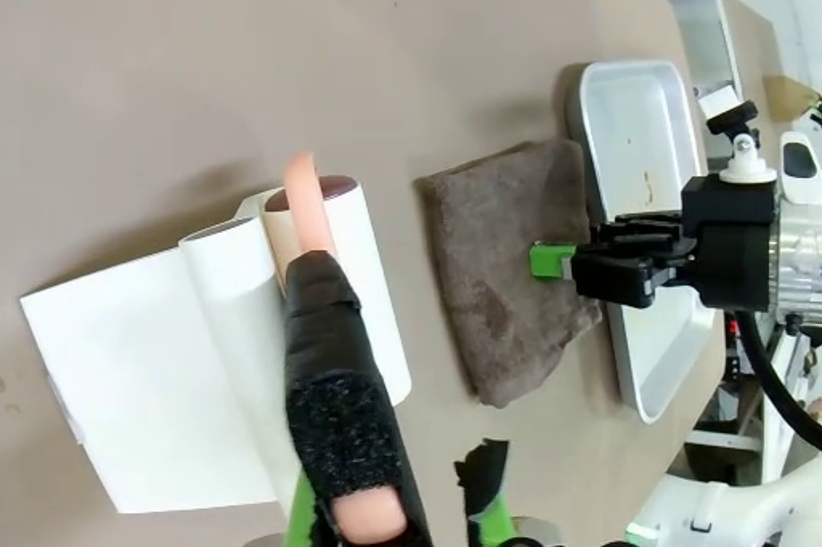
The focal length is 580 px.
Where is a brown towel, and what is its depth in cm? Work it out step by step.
Pixel: (509, 201)
Edges: (500, 156), (536, 386)
Size in the image = √((536 − 500)² + (386 − 156)²) = 233 px
Actual size ≈ 16.2 cm
Distance = focal length × actual size / size in the image = 580 × 16.2 / 233 = 40.3 cm
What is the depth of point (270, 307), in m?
0.188
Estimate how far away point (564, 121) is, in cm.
47.3
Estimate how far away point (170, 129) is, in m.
0.235
